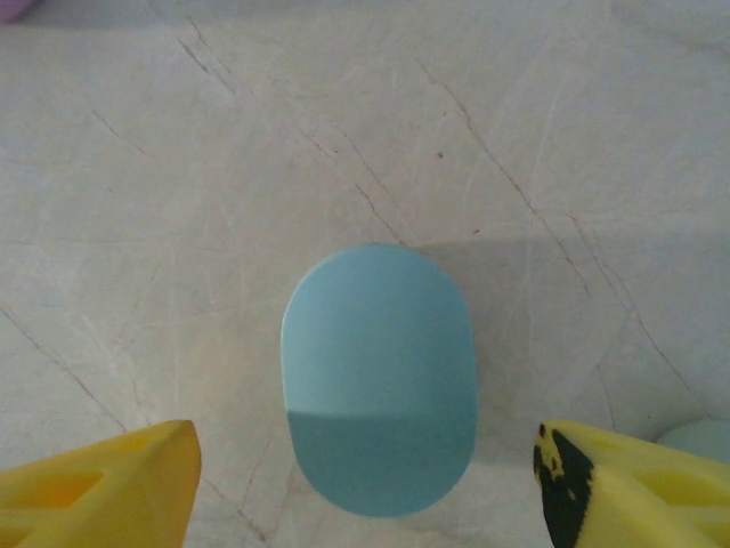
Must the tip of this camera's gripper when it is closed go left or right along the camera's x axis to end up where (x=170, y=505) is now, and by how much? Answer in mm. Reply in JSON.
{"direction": "left", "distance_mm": 36}

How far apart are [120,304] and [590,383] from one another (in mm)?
125

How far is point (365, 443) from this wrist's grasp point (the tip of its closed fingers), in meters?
0.001

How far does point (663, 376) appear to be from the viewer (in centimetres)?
11.9

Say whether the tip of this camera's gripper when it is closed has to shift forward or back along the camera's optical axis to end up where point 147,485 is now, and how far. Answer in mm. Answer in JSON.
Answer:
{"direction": "back", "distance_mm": 20}

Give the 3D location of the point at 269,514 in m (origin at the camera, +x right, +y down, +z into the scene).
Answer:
(-0.025, 0.065, 0.122)

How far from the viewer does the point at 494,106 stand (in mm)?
110

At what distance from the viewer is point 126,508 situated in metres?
0.067

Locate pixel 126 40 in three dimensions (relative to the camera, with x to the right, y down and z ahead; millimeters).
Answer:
(-56, -57, 107)

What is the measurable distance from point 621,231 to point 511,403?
53 mm

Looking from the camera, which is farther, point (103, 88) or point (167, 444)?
point (103, 88)

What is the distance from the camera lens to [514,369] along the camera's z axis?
118mm

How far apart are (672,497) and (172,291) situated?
111 mm

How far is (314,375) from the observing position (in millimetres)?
92

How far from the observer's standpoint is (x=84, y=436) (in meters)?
0.119

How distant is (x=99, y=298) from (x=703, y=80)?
161 mm

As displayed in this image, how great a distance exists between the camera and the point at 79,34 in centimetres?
10.7

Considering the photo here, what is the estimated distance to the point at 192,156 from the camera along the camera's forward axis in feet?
0.363

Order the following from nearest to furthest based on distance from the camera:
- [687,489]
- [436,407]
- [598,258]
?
[687,489] < [436,407] < [598,258]

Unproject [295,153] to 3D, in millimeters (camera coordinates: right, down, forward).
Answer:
(-16, -30, 111)

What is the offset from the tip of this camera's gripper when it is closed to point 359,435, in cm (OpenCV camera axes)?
(-0.1, -0.2, 0.1)

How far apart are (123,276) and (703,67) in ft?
0.505

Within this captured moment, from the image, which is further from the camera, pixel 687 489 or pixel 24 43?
pixel 24 43

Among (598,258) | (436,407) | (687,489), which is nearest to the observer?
(687,489)

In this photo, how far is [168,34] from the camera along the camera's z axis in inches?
4.22

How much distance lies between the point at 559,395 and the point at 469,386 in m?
0.041
